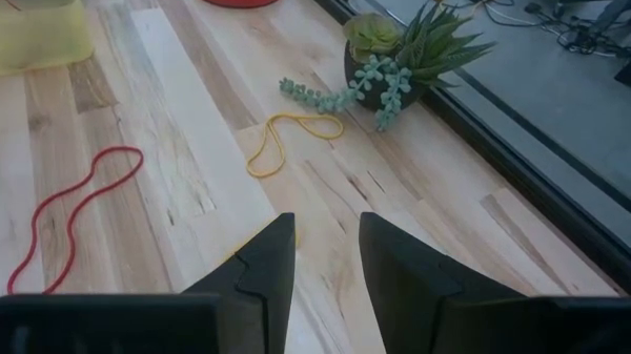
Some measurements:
Question: Which side of the fingers is the small potted plant seen at 398,59 on, and how far over? Use cm. No need to be exact. Say it as you would aloud.
Answer: nine centimetres to the right

Question: Tell me how the hand must move, in its own frame, to be at the yellow translucent bin seen at 22,23. Use cm. No need to be exact. Say it as you would aloud.
Answer: twenty-eight centimetres to the left, then seven centimetres up, then twenty-seven centimetres forward

Question: How far away along the pointing direction is the small potted plant seen at 398,59 from the gripper fingertips? Use cm. No need to be exact. Say it as you would aloud.
Answer: twenty-four centimetres

